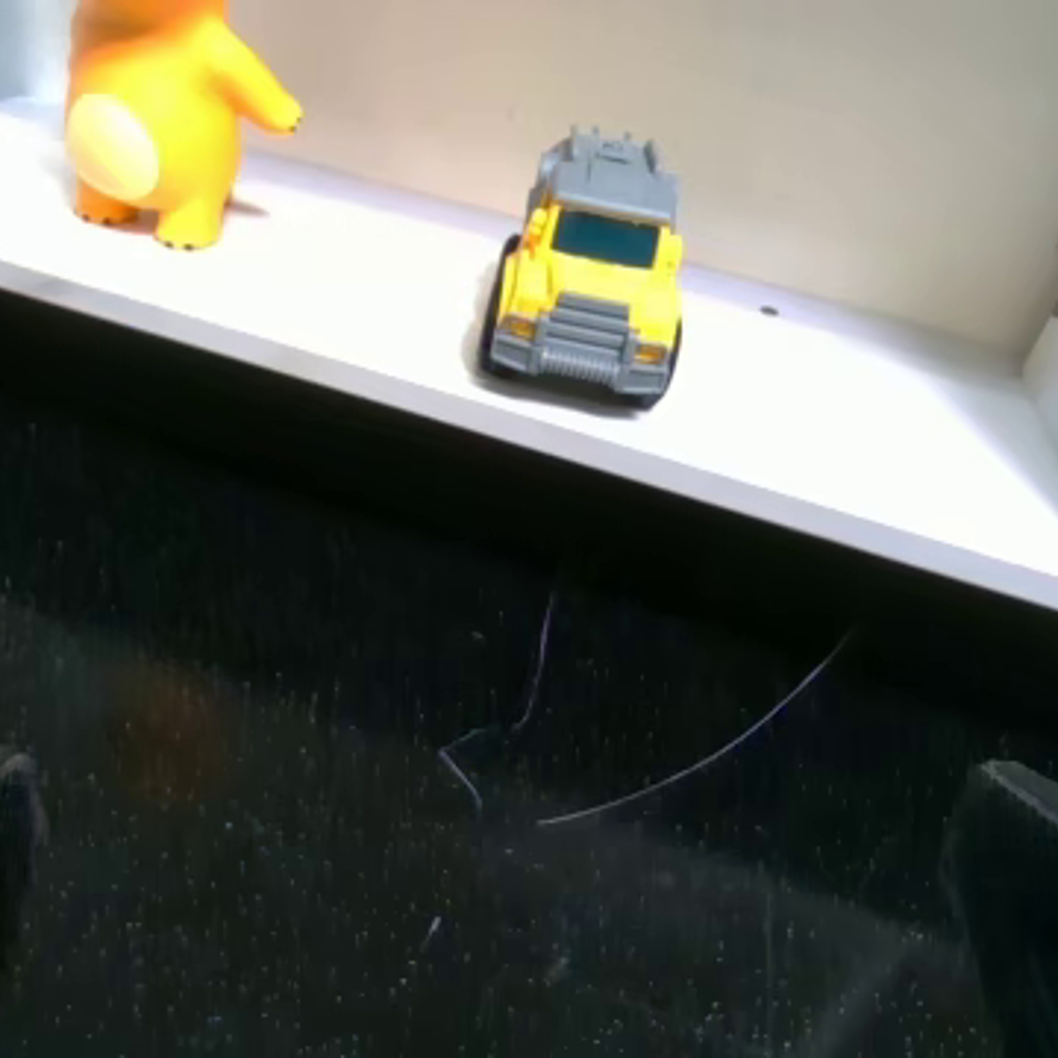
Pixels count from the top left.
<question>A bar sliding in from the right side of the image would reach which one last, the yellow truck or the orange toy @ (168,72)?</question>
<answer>The orange toy.</answer>
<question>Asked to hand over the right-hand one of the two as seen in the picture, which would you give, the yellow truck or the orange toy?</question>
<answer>The yellow truck.</answer>
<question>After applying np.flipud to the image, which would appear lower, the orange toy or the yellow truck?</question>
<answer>The orange toy.</answer>
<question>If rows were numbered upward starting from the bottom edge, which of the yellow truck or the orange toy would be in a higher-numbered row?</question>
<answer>The orange toy.</answer>
